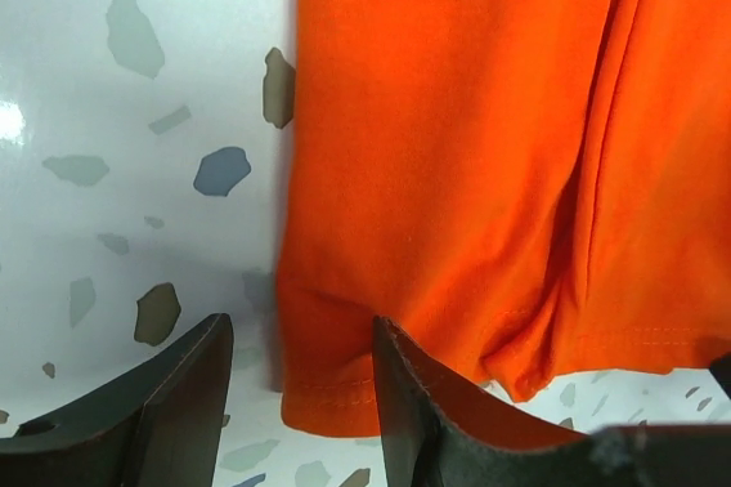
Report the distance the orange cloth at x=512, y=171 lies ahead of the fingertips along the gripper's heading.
1.4 inches

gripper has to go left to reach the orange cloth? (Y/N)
N

